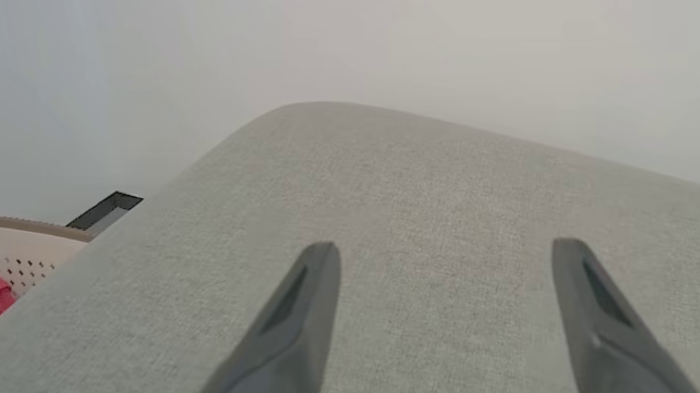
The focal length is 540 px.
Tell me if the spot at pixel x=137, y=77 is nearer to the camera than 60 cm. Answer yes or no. no
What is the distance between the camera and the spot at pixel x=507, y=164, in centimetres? 44.4 cm
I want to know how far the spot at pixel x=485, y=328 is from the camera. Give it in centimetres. 29.1 cm
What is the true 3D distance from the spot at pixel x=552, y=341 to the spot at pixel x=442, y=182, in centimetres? 16.4 cm
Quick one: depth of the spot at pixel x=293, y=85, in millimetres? 750 mm
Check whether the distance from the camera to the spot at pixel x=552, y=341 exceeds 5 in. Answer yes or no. yes
